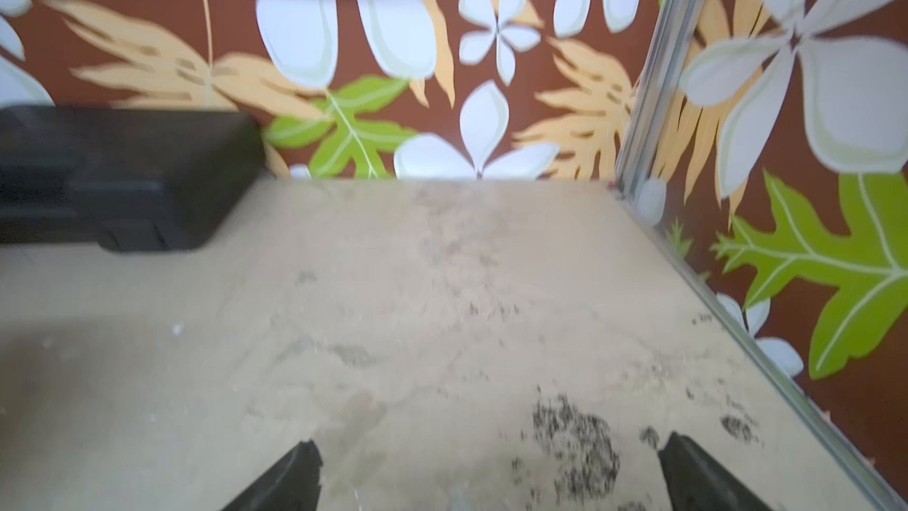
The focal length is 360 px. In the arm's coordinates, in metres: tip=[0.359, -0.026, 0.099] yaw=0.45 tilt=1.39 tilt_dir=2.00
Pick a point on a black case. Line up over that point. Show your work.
Black case: pixel (118, 179)
Where the gripper would land: below the image
Offset right in the image ≈ -0.278 m
Offset up in the image ≈ 0.197 m
Image right, in the arm's axes = (cos(yaw), sin(yaw)) = (cos(0.45), sin(0.45)) = (0.900, 0.435)
Image up, in the arm's axes = (-sin(yaw), cos(yaw)) = (-0.435, 0.900)
Move = offset right * image right + offset up * image up = -0.278 * (0.900, 0.435) + 0.197 * (-0.435, 0.900) = (-0.336, 0.056) m
Goal = tip + move = (0.359, -0.026) + (-0.336, 0.056) = (0.023, 0.030) m
Length of the move = sqrt((-0.336)^2 + 0.056^2) = 0.341 m
Lined up already (within 0.02 m)? 0.341 >= 0.02, so no
